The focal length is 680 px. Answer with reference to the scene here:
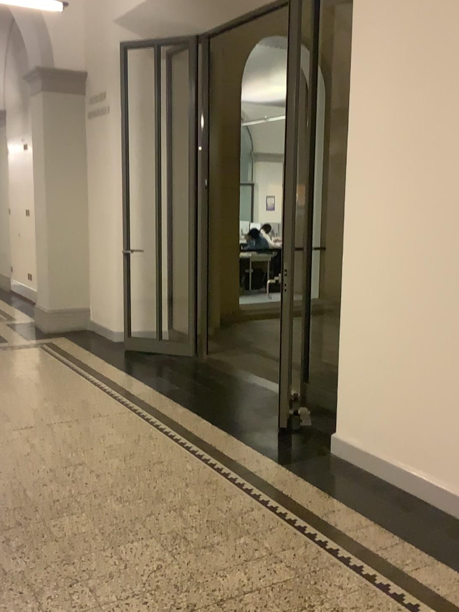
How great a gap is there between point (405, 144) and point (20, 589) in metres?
2.79

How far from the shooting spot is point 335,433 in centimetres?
429

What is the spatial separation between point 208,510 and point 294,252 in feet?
5.84

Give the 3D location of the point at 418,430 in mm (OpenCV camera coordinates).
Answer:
(1011, 665, 3638)

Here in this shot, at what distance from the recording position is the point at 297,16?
430cm

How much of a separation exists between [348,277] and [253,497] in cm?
137

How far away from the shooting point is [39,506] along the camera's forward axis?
11.4 feet

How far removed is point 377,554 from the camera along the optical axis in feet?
9.97

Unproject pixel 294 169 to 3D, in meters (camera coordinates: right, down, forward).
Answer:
(0.42, -0.89, 4.40)

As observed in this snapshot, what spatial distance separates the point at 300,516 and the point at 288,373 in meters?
1.30

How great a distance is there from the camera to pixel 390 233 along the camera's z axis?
3.75 metres

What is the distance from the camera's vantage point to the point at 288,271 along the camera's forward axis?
4456mm

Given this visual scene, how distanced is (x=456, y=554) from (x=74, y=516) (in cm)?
180

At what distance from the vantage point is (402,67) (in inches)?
140

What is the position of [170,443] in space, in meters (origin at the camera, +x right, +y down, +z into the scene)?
(-0.38, 0.89, 4.40)

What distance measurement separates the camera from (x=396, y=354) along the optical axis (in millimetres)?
3761

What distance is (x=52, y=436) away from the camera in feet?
14.6
